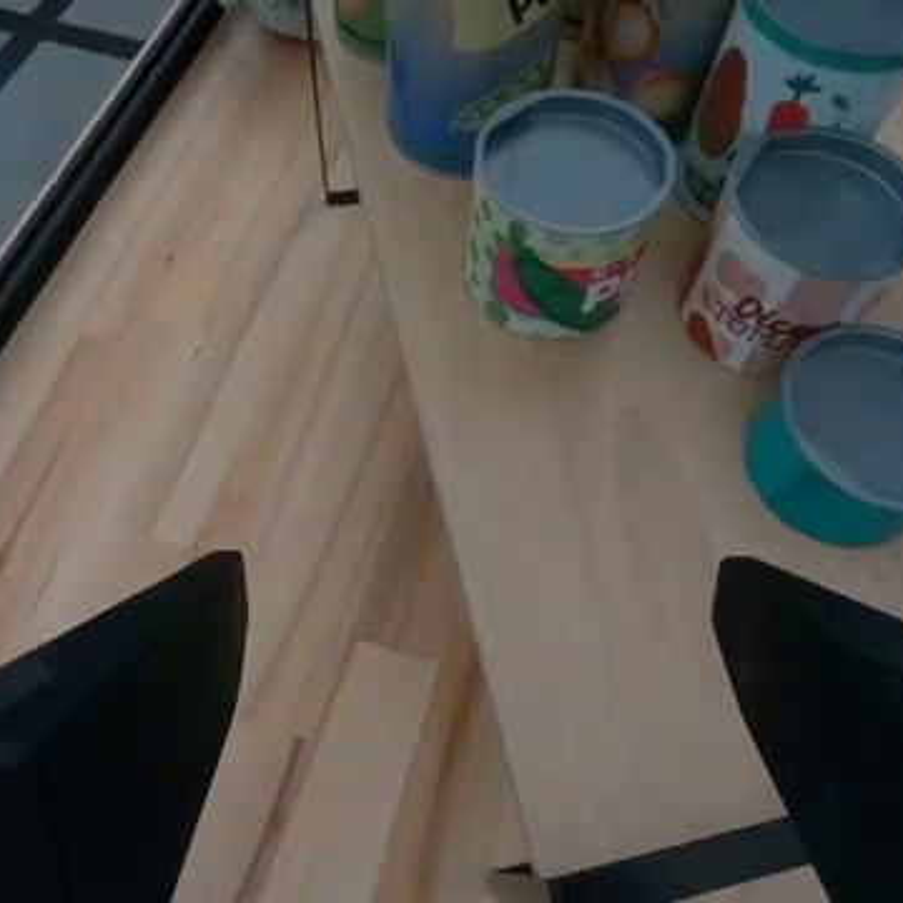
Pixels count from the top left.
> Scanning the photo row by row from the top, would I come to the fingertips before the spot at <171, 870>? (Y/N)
Y
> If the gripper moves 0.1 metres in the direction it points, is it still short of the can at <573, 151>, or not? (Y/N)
Y
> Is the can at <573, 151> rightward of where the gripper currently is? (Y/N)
Y
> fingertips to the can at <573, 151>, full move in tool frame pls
0.039 metres right, 0.060 metres up, 0.192 metres forward
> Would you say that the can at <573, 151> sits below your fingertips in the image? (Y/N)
N
